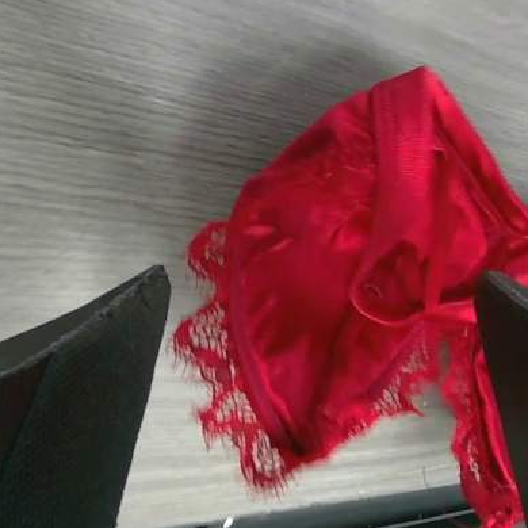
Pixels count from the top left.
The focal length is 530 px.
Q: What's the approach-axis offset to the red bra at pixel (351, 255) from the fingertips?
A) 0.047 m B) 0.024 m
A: B
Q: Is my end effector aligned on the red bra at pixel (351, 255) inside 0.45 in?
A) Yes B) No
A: B
